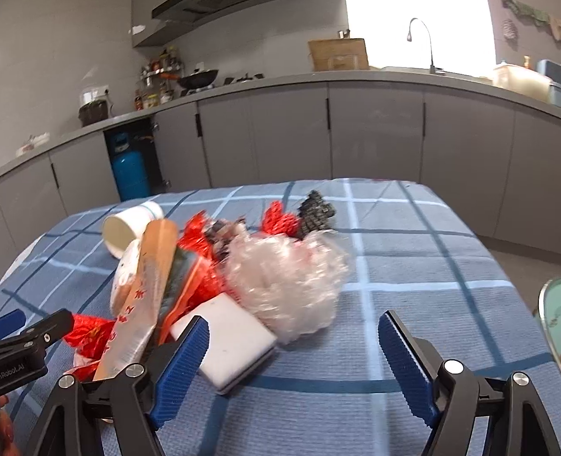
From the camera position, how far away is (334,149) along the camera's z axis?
3.884ft

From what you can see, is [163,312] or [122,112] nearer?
[163,312]

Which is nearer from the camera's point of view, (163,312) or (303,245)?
(163,312)

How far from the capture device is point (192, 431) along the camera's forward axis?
12.3 cm

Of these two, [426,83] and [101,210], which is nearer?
[101,210]

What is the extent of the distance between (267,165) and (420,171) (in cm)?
78.3

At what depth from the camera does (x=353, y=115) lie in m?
1.06

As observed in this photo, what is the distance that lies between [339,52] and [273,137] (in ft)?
2.30

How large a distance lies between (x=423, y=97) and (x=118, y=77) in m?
2.29

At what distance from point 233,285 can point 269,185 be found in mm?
329

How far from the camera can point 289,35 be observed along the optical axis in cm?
146.7

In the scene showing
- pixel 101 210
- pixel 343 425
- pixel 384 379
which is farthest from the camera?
pixel 101 210

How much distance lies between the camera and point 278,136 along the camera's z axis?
1287mm

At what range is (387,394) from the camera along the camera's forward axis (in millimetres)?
135

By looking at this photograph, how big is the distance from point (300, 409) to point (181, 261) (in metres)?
0.15

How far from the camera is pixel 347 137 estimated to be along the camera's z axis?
1129mm

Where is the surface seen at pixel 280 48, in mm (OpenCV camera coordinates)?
(-14, -1276, 1543)

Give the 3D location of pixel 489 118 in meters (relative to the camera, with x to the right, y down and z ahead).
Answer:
(0.848, -0.476, 0.758)

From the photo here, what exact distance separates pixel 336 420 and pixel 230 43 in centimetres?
225.9

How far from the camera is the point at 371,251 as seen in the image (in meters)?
0.28

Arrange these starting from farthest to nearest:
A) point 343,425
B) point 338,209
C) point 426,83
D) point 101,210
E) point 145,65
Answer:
point 145,65 → point 426,83 → point 101,210 → point 338,209 → point 343,425

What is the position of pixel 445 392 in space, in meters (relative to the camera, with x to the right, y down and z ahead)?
(0.049, 0.048, 0.055)

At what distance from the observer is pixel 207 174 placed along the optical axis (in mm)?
1629
